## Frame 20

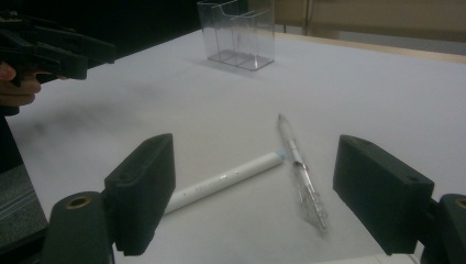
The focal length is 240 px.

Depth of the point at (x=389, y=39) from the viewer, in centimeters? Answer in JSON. {"estimate_cm": 151.4}
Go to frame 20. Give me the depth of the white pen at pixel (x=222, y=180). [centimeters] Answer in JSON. {"estimate_cm": 20.4}
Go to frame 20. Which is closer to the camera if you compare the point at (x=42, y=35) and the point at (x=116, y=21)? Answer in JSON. {"estimate": "point at (x=42, y=35)"}
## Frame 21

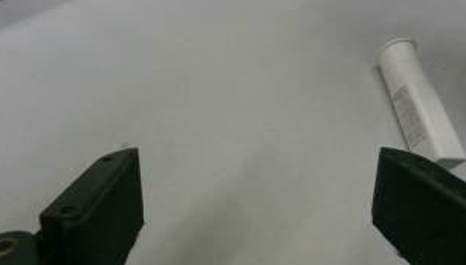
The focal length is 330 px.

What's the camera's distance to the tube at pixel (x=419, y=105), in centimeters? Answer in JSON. {"estimate_cm": 19.6}
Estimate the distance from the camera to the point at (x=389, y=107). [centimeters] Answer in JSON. {"estimate_cm": 22.1}
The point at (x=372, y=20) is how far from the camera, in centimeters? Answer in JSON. {"estimate_cm": 27.5}
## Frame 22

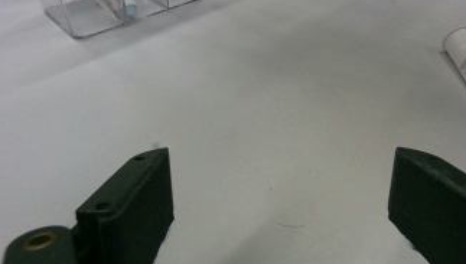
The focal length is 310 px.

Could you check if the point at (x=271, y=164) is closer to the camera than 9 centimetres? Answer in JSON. {"estimate": false}
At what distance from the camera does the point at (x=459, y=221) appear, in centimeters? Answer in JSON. {"estimate_cm": 6.8}
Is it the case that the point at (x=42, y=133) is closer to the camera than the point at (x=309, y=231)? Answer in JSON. {"estimate": false}
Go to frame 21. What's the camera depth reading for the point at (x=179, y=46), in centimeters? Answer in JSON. {"estimate_cm": 21.8}
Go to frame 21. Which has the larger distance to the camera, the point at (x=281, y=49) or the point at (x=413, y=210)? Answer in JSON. {"estimate": "point at (x=281, y=49)"}
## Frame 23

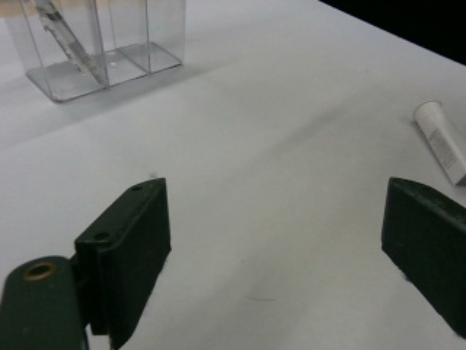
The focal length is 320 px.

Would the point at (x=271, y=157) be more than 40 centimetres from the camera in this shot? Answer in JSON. {"estimate": false}
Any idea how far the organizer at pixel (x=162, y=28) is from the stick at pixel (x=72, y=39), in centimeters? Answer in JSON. {"estimate_cm": 7.7}
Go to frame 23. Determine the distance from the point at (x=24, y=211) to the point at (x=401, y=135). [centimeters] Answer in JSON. {"estimate_cm": 29.7}
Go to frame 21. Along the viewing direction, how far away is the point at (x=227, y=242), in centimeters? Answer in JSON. {"estimate_cm": 15.1}
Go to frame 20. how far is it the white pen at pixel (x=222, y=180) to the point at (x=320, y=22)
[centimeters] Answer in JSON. {"estimate_cm": 183.7}
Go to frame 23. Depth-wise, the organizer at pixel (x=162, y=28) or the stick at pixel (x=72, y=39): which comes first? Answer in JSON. {"estimate": "stick"}
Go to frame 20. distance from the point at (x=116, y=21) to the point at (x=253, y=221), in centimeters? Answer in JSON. {"estimate_cm": 120.0}
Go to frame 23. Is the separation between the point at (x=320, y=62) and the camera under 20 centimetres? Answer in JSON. {"estimate": false}
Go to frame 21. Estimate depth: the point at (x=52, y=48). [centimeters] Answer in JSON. {"estimate_cm": 19.8}
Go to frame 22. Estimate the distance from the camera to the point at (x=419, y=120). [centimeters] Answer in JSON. {"estimate_cm": 21.8}
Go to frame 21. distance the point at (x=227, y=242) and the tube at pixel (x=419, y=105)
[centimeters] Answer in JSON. {"estimate_cm": 13.9}
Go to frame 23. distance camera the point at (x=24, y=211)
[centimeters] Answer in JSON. {"estimate_cm": 18.4}
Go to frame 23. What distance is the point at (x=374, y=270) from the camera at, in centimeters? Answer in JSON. {"estimate_cm": 18.2}
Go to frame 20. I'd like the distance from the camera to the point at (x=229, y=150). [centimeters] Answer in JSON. {"estimate_cm": 24.9}
